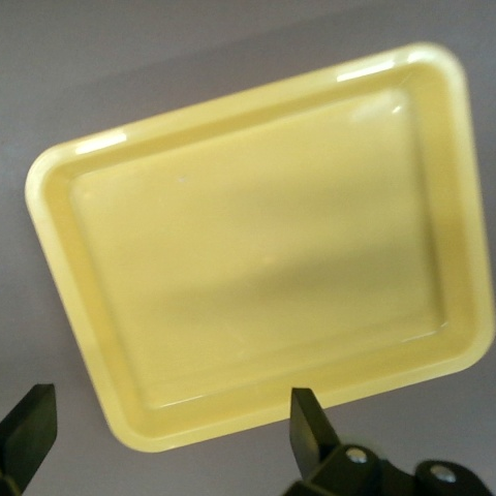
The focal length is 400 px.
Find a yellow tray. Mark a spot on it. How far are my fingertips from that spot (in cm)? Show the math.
Where the fingertips would meet: pixel (176, 395), depth ≈ 16.4 cm
Yellow tray: pixel (249, 245), depth ≈ 34.0 cm
Forward = object depth - fingertip depth = 34.0 - 16.4 = 17.6 cm
Right of the fingertips ≈ 5.0 cm
Down from the fingertips ≈ -6.3 cm
Distance = √(forward² + right² + down²) = √(17.6² + 5.0² + (-6.3)²) = 19.4 cm
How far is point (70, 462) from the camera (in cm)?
37.6
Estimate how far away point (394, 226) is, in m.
0.34
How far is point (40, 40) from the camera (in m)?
0.30
